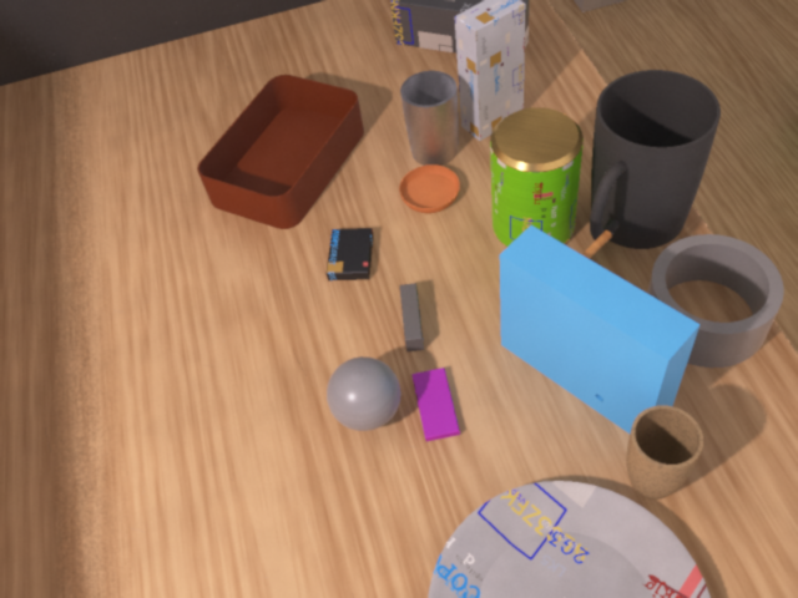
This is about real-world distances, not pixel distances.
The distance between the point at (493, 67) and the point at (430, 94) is 6.6 cm.
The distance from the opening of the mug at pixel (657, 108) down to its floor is 12.1 cm.
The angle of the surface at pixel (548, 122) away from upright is 90 deg.
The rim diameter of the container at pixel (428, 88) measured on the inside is 4.6 cm.
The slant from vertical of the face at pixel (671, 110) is 1 deg.
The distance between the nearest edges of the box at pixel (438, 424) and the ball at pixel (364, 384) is 1.7 cm.
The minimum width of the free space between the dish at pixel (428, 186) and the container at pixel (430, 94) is 0.8 cm.
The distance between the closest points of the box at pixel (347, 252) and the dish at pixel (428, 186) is 4.2 cm.
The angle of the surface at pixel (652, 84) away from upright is 0 deg.
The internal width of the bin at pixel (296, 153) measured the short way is 10.1 cm.
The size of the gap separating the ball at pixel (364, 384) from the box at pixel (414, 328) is 3.4 cm.
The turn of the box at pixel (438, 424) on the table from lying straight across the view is 80 deg.
